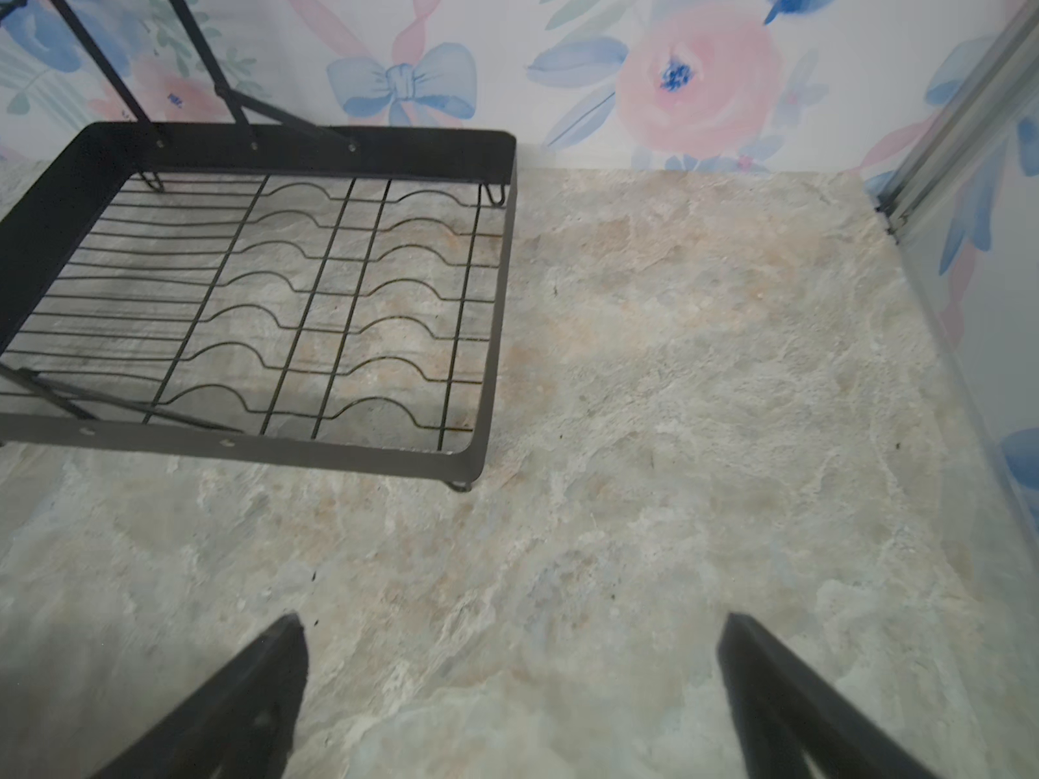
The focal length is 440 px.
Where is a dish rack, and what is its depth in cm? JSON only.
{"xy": [234, 290], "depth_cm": 39.2}
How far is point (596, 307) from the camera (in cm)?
37.8
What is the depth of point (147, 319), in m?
0.383
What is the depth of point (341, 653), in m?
0.267
